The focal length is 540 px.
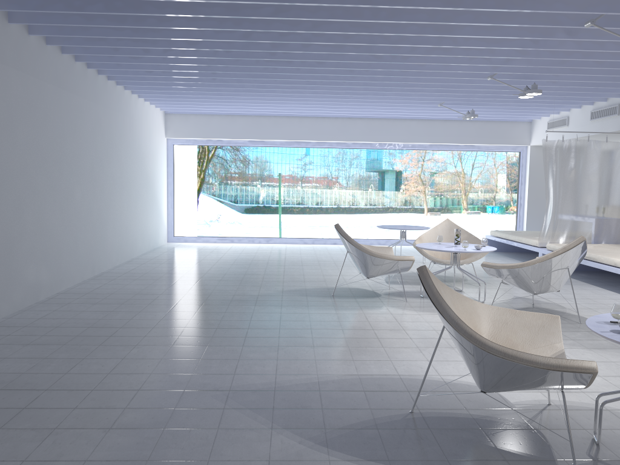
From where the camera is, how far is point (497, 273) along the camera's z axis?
16.0 ft

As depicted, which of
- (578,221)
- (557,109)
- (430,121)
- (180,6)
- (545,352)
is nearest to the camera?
(545,352)

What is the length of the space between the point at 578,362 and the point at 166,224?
9.11 m

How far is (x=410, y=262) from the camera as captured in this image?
5.30m

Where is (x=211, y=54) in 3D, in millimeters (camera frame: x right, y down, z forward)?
(-1024, -1856, 5589)

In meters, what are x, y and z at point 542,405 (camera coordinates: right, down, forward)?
(1.23, 0.92, 2.85)

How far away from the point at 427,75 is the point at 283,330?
3.76 m

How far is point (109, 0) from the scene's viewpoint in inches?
164

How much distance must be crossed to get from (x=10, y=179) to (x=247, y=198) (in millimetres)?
7586

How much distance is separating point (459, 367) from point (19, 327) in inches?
130

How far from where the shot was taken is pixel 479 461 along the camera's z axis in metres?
2.26

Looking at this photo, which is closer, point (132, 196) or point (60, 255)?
point (60, 255)

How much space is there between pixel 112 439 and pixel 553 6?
13.2 feet

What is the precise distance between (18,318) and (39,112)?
1.96 metres

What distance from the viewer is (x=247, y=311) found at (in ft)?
15.9

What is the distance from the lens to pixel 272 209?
12.1 m

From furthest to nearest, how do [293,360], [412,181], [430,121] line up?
1. [412,181]
2. [430,121]
3. [293,360]

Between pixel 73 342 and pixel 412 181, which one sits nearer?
pixel 73 342

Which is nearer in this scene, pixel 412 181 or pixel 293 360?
pixel 293 360

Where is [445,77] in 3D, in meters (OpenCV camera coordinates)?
(1.62, -1.84, 6.39)

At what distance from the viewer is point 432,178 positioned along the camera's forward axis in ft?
39.9

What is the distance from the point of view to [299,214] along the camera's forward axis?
39.8 feet

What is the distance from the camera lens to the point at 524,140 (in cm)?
1038
